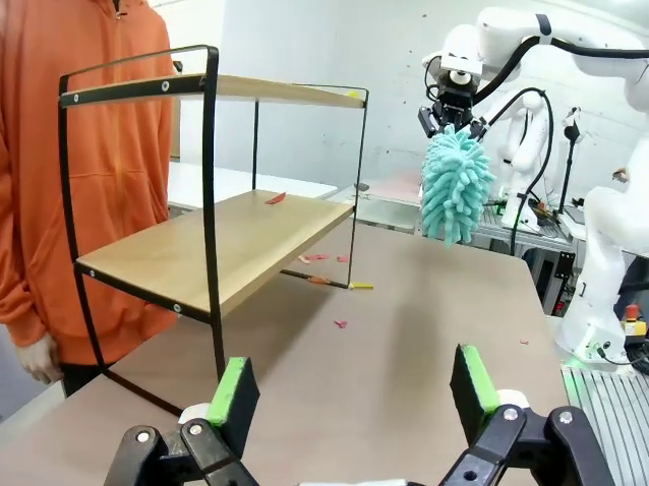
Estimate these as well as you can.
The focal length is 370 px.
- What's the camera depth reading for the spot at pixel (133,231)? (in centimeters) Round it. Number only.
= 63
- Find the depth of the red scrap located at (276,198). (in centimeters) Round it. Number only.
= 61
- I want the one farther from the camera, the spot at pixel (567,16) or the spot at pixel (159,383).
= spot at pixel (567,16)
- Check whether the distance from the camera to the spot at pixel (432,282) exceeds 32 centimeters. (Y/N)
= Y.
- how far is the spot at pixel (567,16) from the red scrap located at (276,198) in real life
(in centimeters) Round it. Number only.
= 363
